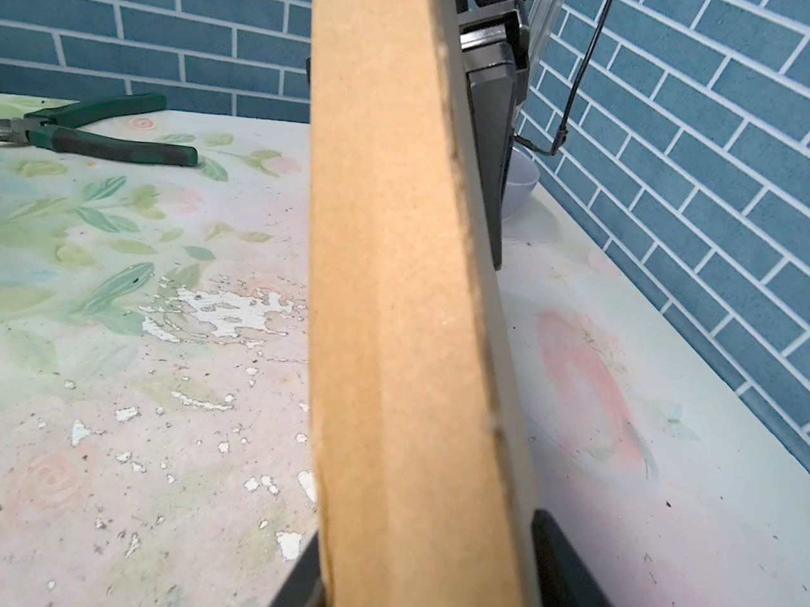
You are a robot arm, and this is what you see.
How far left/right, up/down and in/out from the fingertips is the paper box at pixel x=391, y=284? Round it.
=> Left 1 cm; up 5 cm; forward 1 cm.
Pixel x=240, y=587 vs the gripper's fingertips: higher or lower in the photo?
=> Lower.
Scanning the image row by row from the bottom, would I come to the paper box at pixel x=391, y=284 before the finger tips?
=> No.
